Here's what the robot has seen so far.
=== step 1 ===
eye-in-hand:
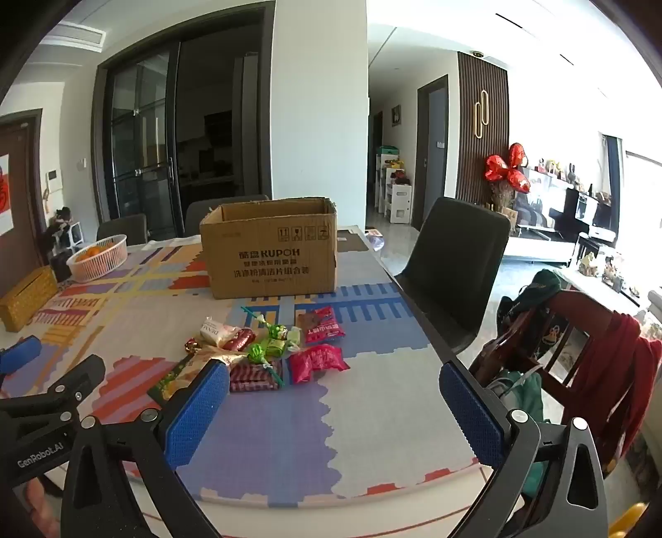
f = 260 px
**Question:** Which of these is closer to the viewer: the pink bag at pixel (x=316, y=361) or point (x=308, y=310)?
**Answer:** pink bag at pixel (x=316, y=361)

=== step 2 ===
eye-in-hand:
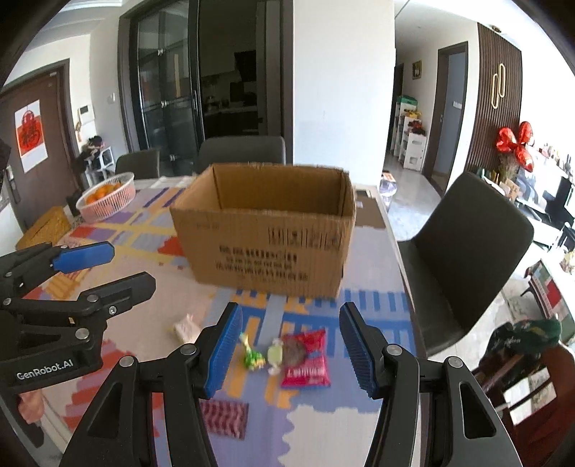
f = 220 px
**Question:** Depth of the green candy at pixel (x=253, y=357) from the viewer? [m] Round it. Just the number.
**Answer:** 0.23

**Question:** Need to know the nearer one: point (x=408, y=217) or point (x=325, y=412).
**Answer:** point (x=325, y=412)

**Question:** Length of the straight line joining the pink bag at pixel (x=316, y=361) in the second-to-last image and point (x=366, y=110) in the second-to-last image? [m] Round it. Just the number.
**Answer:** 1.55

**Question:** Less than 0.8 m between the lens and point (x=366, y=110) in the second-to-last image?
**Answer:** no

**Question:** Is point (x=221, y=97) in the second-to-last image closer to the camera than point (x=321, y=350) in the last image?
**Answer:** no

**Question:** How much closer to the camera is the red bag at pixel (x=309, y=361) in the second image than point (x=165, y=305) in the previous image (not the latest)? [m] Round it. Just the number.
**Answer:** 0.19

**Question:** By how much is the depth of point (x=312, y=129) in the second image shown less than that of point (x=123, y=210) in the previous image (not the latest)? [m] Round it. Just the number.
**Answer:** 0.27

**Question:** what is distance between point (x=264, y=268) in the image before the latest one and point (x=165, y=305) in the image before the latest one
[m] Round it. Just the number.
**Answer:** 0.23

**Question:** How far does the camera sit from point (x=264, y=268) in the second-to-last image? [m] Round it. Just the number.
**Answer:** 0.42

